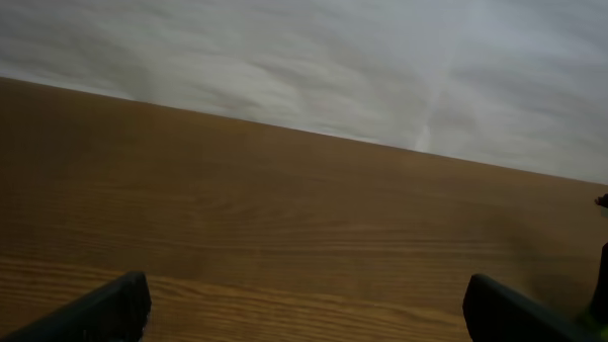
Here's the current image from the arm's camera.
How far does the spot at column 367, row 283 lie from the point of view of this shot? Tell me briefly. It's roughly 0.336 meters from the lens.
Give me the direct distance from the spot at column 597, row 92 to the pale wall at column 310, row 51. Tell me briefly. They're about 0.537 meters apart.
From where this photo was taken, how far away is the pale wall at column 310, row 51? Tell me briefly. I'd say 0.570 meters.
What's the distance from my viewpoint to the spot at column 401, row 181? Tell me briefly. The spot at column 401, row 181 sits about 0.541 meters away.
